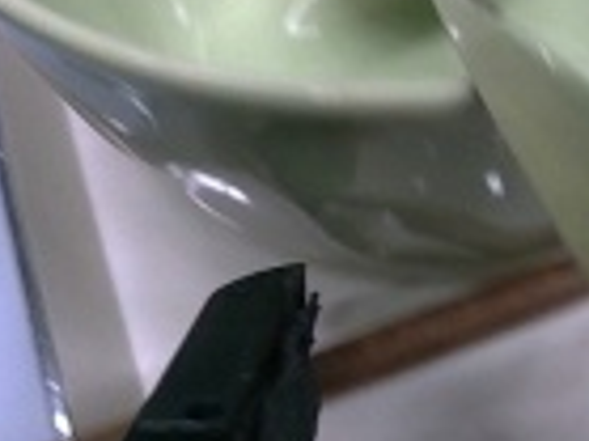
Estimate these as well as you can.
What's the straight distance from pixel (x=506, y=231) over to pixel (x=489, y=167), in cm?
1.6

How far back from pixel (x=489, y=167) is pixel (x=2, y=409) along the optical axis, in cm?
5.8

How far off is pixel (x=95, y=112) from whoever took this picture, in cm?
9.6

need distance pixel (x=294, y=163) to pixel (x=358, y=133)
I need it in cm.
1.0

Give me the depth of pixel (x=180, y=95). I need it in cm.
7.8

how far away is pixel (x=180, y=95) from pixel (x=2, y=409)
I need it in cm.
7.9

